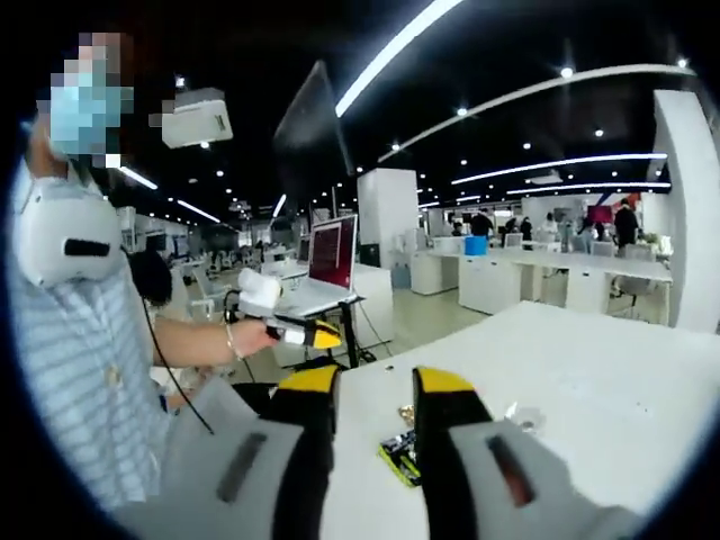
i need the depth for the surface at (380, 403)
I'd estimate 0.47 m.

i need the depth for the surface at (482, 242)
I'd estimate 2.96 m.

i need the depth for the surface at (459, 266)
I'd estimate 3.11 m.

